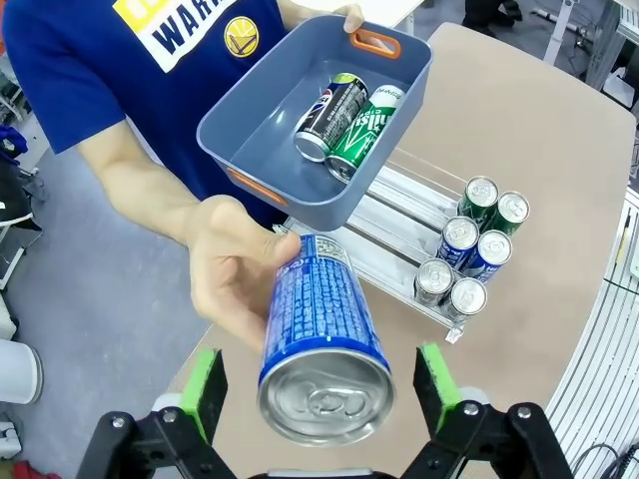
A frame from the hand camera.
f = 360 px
How far is the surface at (47,345) from me, looking through this camera, in m? Use a full sentence.
The surface at (47,345) has a depth from the camera of 1.676 m.
Checking: how far is the surface at (502,116) from my camera right now, in m? Use a full sentence.
The z-distance from the camera to the surface at (502,116) is 0.689 m.
For the surface at (418,425) and the surface at (175,219), whose distance to the camera is larger? Use a full sentence.
Checking the surface at (418,425) against the surface at (175,219), the farther from the camera turns out to be the surface at (418,425).
Looking at this photo, what's the depth of the surface at (119,157), in m? Use a full sentence.
Along the camera's viewing axis, the surface at (119,157) is 0.399 m out.
Find the distance between the surface at (382,159) and the camera. In m, please. Use a full sentence.
The distance from the camera to the surface at (382,159) is 0.407 m.
Where along the depth axis is the surface at (602,225), counting from the camera, in m? Use a full sentence.
From where the picture was taken, the surface at (602,225) is about 0.574 m away.
How far is the surface at (602,225) away from the surface at (47,345), in m? Use a full sentence.
The distance of the surface at (602,225) from the surface at (47,345) is about 2.586 m.
